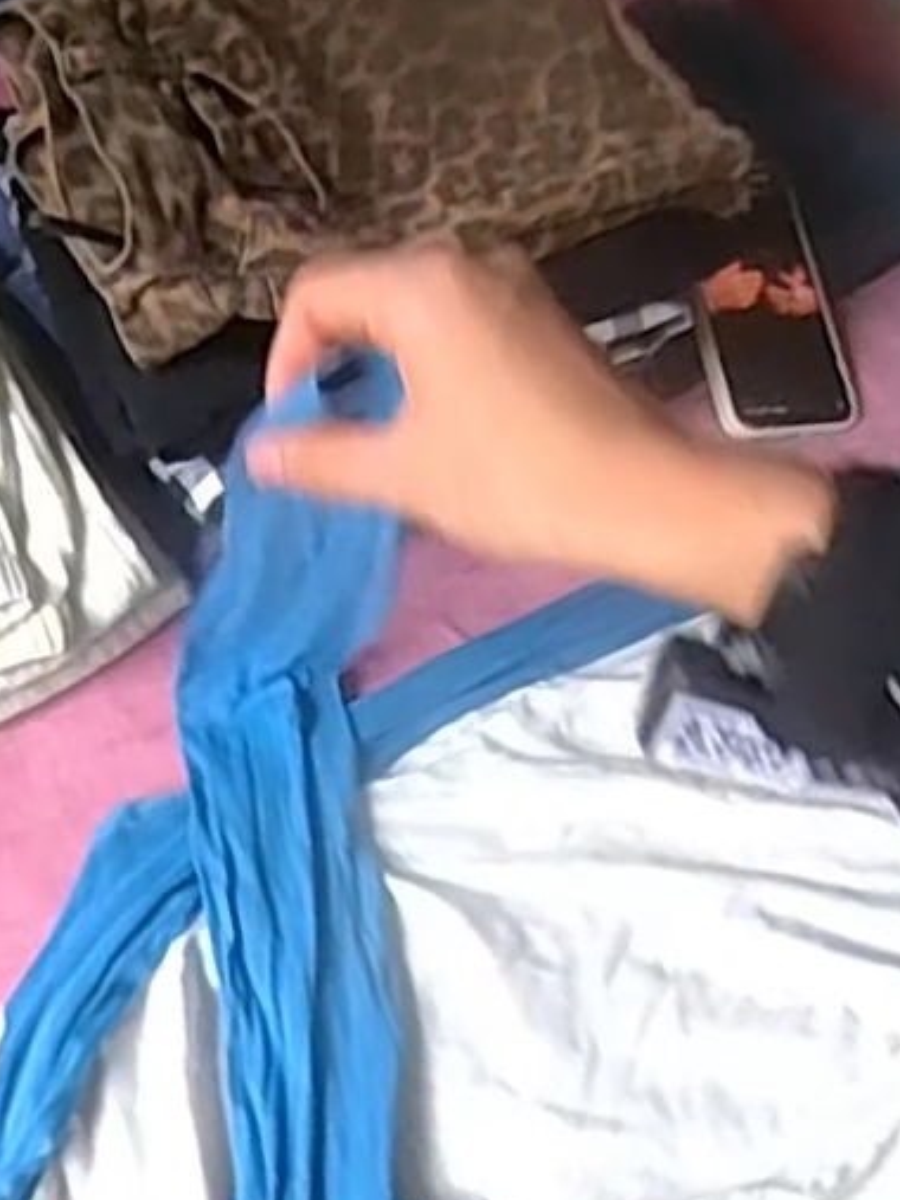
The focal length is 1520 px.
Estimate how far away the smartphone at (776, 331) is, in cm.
82.4
